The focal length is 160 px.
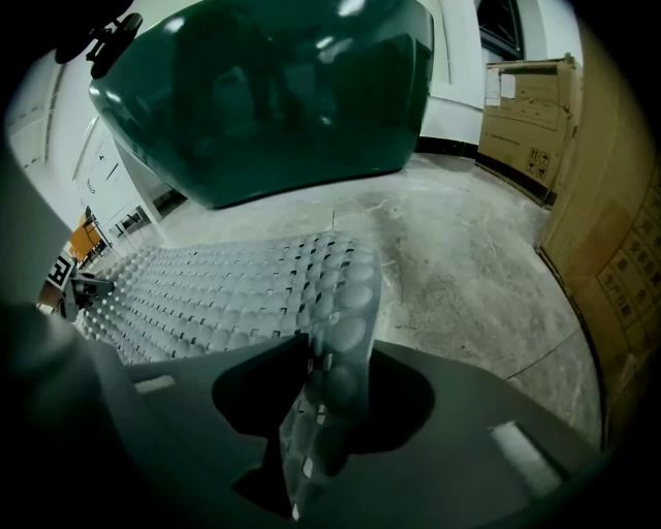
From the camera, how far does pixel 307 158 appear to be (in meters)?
0.343

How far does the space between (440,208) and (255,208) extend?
436mm

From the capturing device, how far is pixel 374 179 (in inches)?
16.34

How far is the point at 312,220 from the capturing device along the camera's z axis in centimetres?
29.1

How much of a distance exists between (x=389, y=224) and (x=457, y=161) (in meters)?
0.750

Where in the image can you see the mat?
(239, 289)

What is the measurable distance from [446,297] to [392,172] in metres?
0.458

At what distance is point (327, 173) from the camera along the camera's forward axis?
1.274 feet

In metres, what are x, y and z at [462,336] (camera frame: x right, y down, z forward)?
(0.127, 0.074, 0.116)

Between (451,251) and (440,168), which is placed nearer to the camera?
(451,251)

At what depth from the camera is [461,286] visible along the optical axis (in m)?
0.152

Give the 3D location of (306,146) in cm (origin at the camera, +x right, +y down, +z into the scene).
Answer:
(-5.8, -26.7, 31.5)

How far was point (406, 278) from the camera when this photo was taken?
17.4 cm

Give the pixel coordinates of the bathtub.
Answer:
(269,92)

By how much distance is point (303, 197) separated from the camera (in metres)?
0.374

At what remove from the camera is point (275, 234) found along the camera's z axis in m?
0.277

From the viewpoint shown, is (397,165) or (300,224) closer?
(300,224)

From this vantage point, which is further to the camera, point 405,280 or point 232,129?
point 232,129

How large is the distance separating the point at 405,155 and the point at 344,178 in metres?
0.203
